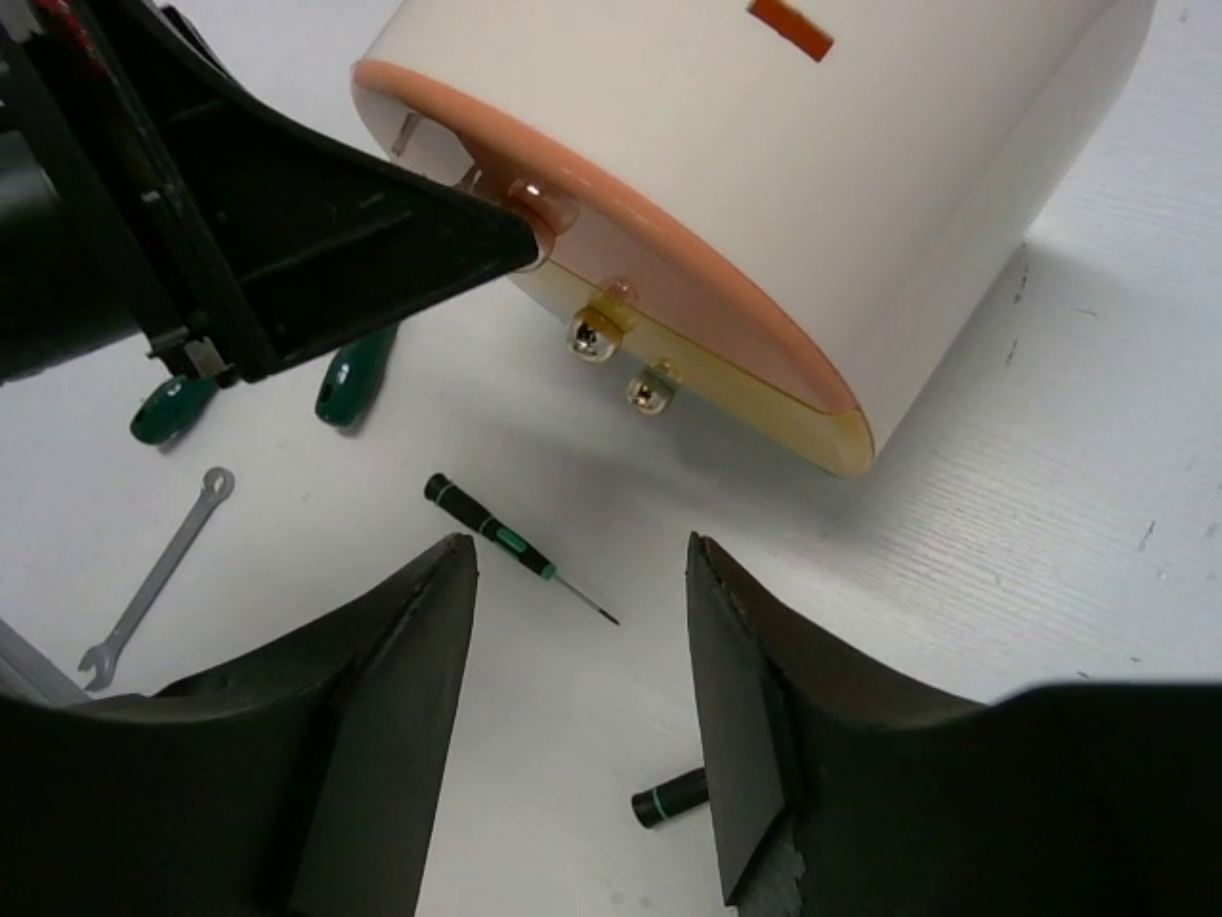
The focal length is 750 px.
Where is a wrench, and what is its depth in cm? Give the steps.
Pixel: (100, 658)
Opposite edges: (86, 686), (224, 469)
Size in pixels = sqrt((224 - 86)^2 + (686 - 469)^2) = 257 px
Actual size ≈ 19.0 cm
Depth = focal length * actual size / size in pixels = 750 * 19.0 / 257 = 55.4 cm
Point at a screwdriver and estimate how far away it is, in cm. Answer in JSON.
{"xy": [443, 491], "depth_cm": 45.4}
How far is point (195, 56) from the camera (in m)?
0.172
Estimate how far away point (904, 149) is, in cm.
19.5
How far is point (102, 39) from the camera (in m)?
0.161
